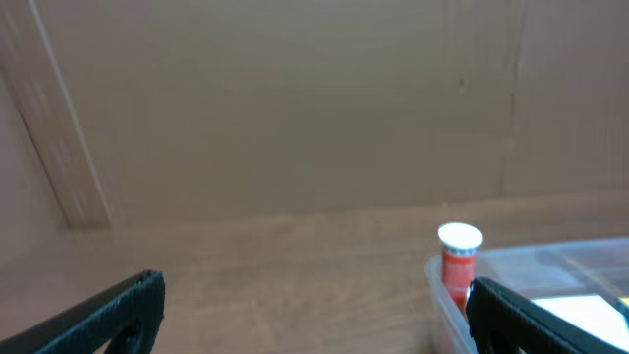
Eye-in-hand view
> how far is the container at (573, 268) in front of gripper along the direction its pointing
0.180m
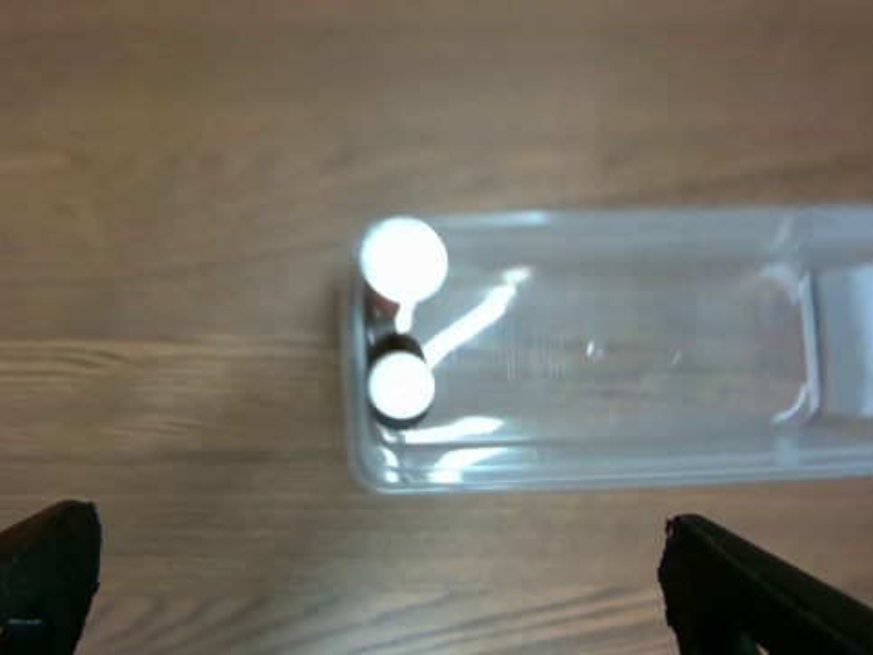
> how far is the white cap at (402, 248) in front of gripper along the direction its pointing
0.162m
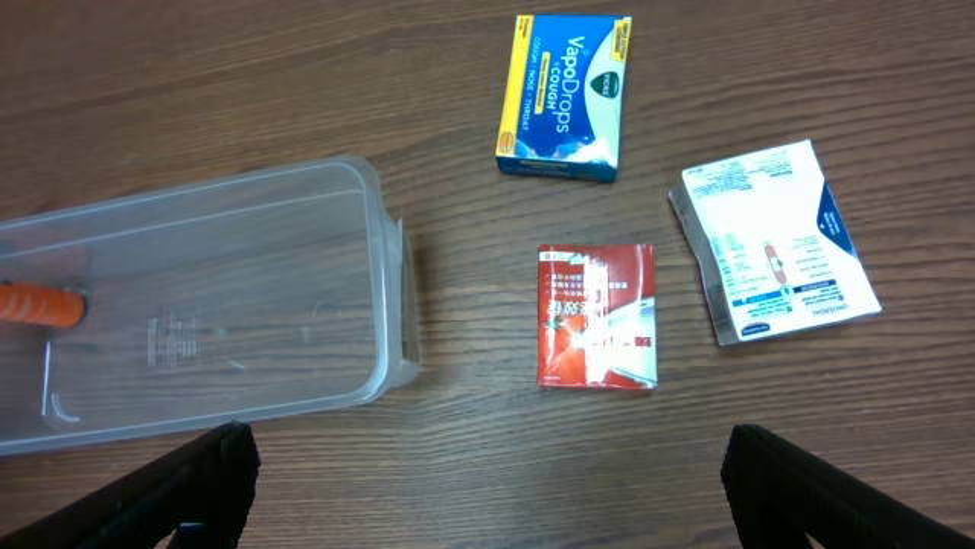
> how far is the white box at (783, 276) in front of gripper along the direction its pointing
0.182m
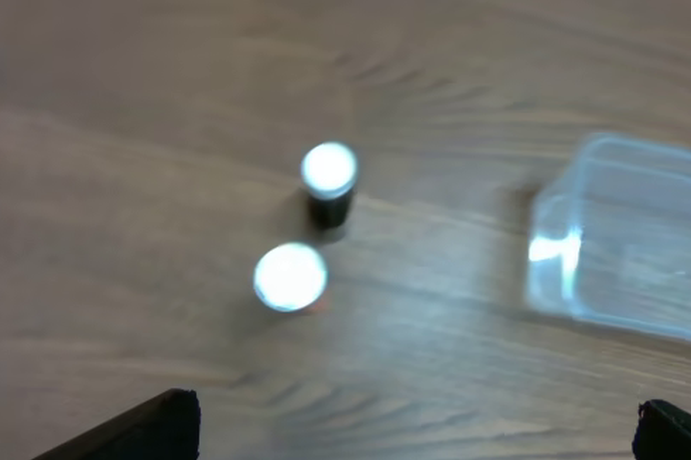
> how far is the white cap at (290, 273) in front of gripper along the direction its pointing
0.133m
